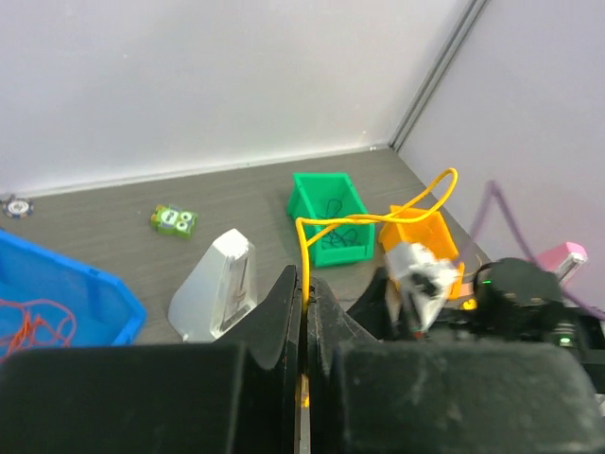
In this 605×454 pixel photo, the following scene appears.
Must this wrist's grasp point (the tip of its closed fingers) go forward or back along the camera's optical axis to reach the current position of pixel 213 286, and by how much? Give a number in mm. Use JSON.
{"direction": "forward", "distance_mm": 351}

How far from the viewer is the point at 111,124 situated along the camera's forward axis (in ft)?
2.208

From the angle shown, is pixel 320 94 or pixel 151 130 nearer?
pixel 151 130

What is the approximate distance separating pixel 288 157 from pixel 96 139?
40.6 cm

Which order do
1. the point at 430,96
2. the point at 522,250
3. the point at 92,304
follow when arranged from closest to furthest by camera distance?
1. the point at 92,304
2. the point at 522,250
3. the point at 430,96

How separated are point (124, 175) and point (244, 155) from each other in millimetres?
245

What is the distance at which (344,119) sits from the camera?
962 millimetres

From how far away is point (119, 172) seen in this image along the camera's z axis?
74.9cm

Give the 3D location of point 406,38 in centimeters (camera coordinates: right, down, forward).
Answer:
(22.1, -40.2, 86.2)

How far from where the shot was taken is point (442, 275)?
35.9 cm

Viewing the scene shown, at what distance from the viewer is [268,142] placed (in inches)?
35.08

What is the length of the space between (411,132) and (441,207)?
231mm

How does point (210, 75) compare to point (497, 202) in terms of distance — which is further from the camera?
point (497, 202)

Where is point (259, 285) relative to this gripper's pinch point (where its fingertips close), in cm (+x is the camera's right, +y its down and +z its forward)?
(-7.3, 7.9, 54.3)

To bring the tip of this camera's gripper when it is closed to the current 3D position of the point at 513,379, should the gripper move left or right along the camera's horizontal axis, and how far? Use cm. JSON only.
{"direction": "right", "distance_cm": 1.6}

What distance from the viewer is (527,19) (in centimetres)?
79.9

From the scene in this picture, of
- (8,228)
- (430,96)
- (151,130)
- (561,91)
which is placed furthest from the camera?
(430,96)

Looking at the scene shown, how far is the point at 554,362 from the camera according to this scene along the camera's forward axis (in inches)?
1.31

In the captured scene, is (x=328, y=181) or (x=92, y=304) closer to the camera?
(x=92, y=304)

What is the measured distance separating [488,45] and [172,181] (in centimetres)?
72.8

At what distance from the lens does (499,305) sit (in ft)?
1.184

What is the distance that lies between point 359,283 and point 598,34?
61.8 cm

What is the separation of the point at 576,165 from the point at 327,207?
0.496m

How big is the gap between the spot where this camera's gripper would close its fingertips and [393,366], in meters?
0.117

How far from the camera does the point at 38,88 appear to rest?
22.67 inches

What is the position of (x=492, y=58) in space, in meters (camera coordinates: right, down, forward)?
(0.415, -0.367, 0.872)

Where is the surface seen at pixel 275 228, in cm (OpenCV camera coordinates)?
(-5.1, 0.3, 78.6)
